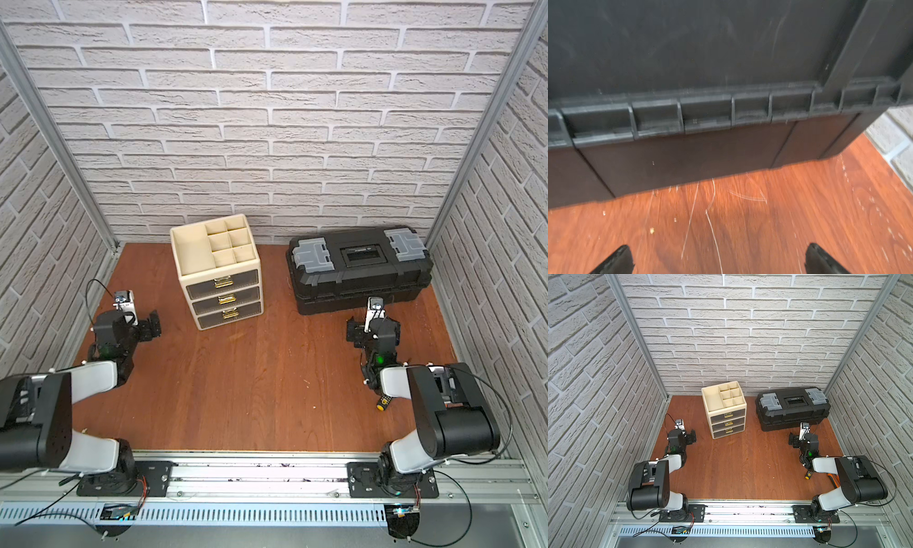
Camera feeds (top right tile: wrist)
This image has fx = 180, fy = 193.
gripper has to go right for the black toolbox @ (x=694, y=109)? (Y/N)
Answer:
N
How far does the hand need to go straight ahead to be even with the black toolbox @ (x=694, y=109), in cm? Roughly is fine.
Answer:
4 centimeters
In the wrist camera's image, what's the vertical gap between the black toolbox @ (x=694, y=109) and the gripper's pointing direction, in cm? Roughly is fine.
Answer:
up: 6 centimeters
